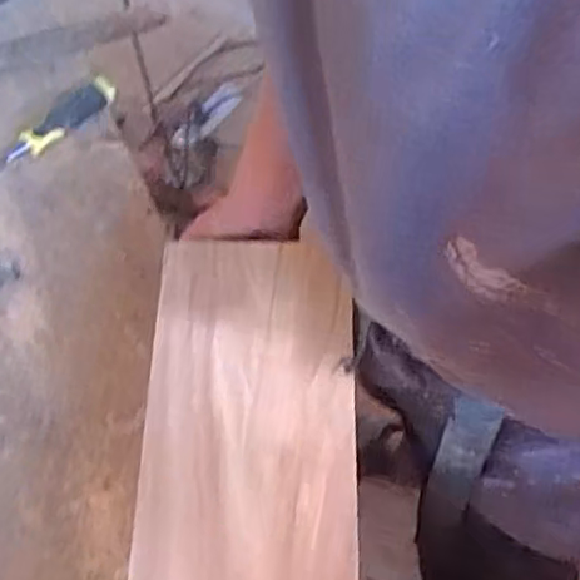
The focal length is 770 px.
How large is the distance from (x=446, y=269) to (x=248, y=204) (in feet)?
1.160

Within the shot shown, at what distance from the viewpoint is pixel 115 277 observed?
0.785 m

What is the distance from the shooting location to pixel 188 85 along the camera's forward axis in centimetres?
181.4

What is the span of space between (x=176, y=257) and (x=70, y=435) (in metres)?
0.210

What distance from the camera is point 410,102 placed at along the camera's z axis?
0.779 ft

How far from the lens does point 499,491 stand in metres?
0.568

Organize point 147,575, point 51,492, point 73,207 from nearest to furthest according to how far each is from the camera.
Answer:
1. point 147,575
2. point 51,492
3. point 73,207

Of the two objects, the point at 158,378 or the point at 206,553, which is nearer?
the point at 206,553

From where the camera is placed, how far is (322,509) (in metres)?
0.517

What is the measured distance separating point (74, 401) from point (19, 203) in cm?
24.7

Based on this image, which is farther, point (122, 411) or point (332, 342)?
point (122, 411)

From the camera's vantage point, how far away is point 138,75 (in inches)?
63.61

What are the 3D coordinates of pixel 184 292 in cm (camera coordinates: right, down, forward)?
(-8.3, 0.2, 59.9)

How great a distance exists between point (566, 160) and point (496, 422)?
31.6 cm

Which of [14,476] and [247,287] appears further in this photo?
[14,476]

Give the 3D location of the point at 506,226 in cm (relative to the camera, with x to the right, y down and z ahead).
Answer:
(7.1, -2.1, 25.9)

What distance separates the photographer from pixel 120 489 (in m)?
0.677

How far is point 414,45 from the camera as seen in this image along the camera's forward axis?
22.0cm

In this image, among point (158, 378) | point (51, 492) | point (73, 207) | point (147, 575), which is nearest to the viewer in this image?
point (147, 575)

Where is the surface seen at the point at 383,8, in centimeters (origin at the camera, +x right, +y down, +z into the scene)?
(2.6, -7.8, 21.9)

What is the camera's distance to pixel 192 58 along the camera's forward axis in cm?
186.2

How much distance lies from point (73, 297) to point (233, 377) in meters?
0.273

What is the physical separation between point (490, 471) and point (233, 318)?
216mm
